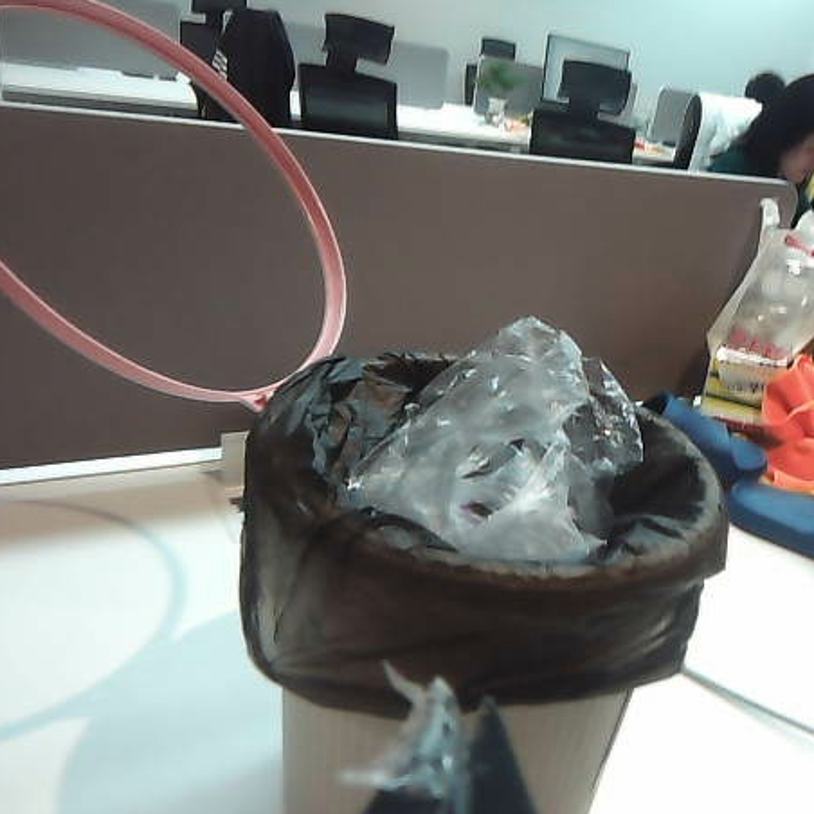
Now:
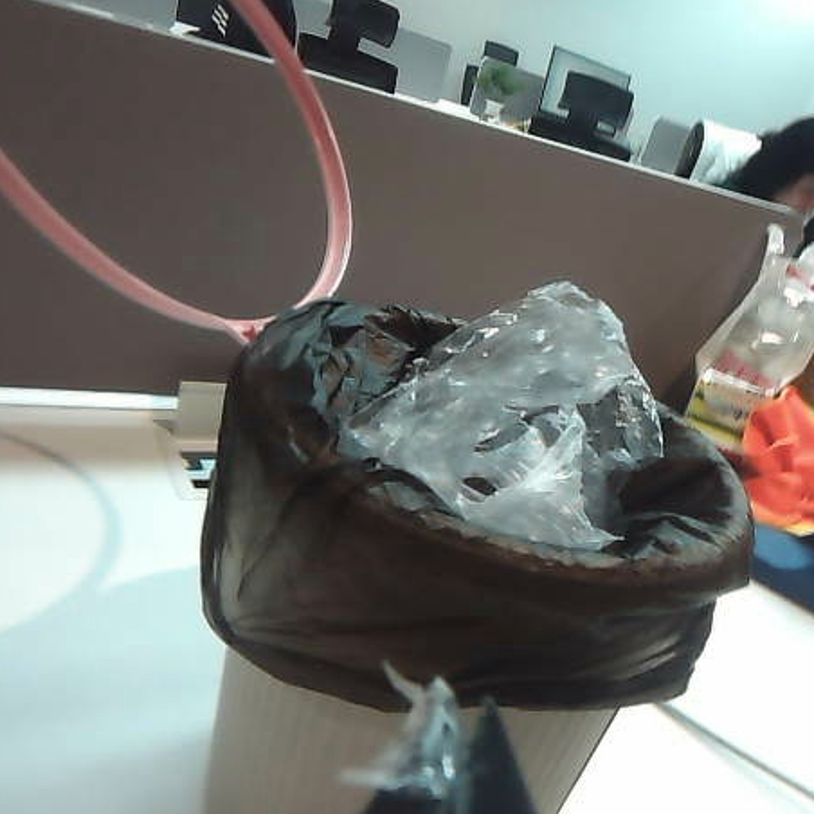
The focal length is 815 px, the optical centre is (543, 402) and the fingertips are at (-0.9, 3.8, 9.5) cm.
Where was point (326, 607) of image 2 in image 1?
[347, 639]
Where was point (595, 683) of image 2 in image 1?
[593, 674]
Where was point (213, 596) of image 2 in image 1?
[254, 641]
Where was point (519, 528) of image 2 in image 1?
[517, 544]
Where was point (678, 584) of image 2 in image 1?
[647, 581]
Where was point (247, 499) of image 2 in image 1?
[271, 554]
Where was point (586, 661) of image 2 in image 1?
[580, 657]
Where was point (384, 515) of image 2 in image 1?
[382, 557]
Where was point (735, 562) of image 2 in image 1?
[703, 553]
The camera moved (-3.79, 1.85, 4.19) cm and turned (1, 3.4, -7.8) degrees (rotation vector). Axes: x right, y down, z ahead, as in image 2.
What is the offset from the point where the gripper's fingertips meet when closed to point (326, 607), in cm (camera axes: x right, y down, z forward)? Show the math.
Match in image 1: (347, 639)
Lens distortion: small
With the camera's turn undone = (347, 639) rotated by (-1, -3.4, 7.8) degrees = (262, 626)
Shift in x = 262 - 326 = -64 px
Pixels from centre = 262 - 543 = -281 px
Depth = (focal length × move right - pixels from centre × move ahead) / shift = (815 × (-3.79) - (-281) × 4.19) / (-64) = (-3088.85 - (-1177.39)) / (-64) = -1911.46 / (-64) = 29.9 cm
Right of the camera = (x - centre x) × depth / focal length = (326 - 543) × 29.9 / 815 = -8.0 cm
Down from the camera = (y - centre y) × depth / focal length = (607 - 402) × 29.9 / 815 = 7.5 cm
Offset = (right, down, depth) - fingertips = (-8.0, 7.5, 29.9) - (-0.9, 3.8, 9.5) = (-7.1, 3.7, 20.4) cm
Is that point where the fingertips would close? no
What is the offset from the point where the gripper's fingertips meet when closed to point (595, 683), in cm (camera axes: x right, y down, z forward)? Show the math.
Match in image 1: (593, 674)
Lens distortion: small
With the camera's turn undone = (593, 674) rotated by (-1, -3.4, 7.8) degrees = (506, 691)
Shift in x = 506 - 595 = -89 px
Pixels from centre = 506 - 543 = -37 px
Depth = (focal length × move right - pixels from centre × move ahead) / shift = (815 × (-3.79) - (-37) × 4.19) / (-89) = (-3088.85 - (-155.03)) / (-89) = -2933.82 / (-89) = 33.0 cm
Right of the camera = (x - centre x) × depth / focal length = (595 - 543) × 33.0 / 815 = 2.1 cm
Down from the camera = (y - centre y) × depth / focal length = (683 - 402) × 33.0 / 815 = 11.4 cm
Offset = (right, down, depth) - fingertips = (2.1, 11.4, 33.0) - (-0.9, 3.8, 9.5) = (3.0, 7.6, 23.5) cm
Is that point where the fingertips would close? no
